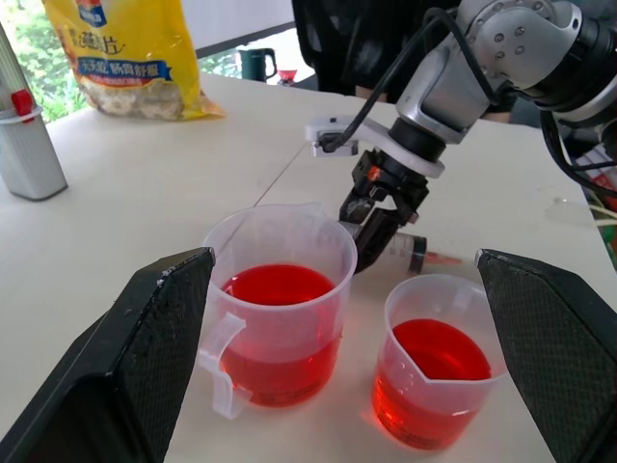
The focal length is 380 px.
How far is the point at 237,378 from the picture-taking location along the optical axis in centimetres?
23.5

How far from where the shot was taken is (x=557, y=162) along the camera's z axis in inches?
11.48

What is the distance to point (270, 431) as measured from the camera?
0.242 m

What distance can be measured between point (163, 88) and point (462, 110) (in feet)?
1.444

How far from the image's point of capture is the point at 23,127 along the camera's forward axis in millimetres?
367

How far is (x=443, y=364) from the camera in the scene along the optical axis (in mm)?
242

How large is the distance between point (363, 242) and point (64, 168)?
39.3 cm

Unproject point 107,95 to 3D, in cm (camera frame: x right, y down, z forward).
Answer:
(-29.0, -20.1, 54.0)

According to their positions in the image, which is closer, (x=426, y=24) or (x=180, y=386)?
(x=180, y=386)

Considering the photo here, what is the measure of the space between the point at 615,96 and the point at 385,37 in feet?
2.344

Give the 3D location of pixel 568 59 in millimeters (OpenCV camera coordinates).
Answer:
(163, -110, 234)

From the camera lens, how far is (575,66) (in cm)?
23.6

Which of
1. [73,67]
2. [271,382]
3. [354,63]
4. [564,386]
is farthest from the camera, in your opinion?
[354,63]

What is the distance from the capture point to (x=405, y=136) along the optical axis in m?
0.273

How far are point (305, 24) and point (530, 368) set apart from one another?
1.165 metres

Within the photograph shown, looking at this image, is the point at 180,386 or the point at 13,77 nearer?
the point at 180,386

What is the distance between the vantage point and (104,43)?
486 mm

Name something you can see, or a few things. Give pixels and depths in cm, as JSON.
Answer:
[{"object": "handled cup", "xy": [280, 309], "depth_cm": 18.9}]
